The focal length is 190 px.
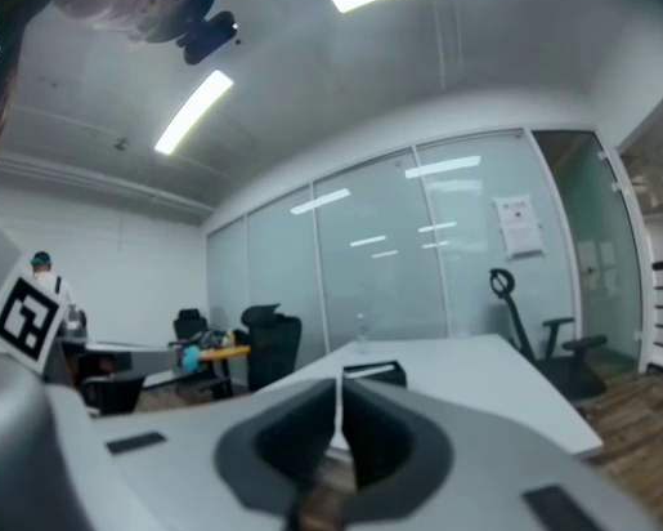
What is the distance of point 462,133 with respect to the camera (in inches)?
53.32

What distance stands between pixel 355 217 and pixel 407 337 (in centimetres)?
115.1

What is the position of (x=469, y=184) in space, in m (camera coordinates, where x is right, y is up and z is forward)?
(1.110, 0.683, 1.334)

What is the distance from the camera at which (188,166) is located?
276.3 centimetres

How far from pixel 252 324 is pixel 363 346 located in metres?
0.700

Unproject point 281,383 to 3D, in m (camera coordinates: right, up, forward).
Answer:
(-0.219, -0.497, 0.722)

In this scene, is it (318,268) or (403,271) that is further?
(318,268)

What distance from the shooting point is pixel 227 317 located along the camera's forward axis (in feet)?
8.463

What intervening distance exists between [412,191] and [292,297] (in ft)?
5.073

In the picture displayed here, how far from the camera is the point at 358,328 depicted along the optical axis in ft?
3.503

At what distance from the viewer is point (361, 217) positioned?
1757 millimetres

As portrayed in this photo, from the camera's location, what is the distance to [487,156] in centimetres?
126.9

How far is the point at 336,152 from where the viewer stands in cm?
198.9

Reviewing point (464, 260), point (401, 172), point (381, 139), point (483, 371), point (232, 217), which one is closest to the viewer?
point (483, 371)

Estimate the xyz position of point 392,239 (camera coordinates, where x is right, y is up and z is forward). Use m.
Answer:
(0.510, 0.229, 1.596)

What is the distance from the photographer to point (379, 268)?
5.310 ft

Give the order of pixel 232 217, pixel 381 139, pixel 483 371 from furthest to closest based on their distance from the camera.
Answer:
pixel 232 217
pixel 381 139
pixel 483 371

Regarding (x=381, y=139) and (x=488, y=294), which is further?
(x=381, y=139)

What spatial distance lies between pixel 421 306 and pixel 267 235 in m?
1.876

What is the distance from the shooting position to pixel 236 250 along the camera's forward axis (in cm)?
260.1

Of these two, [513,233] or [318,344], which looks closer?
[513,233]

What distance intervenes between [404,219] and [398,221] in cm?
5.5

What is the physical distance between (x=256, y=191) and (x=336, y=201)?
4.279 feet
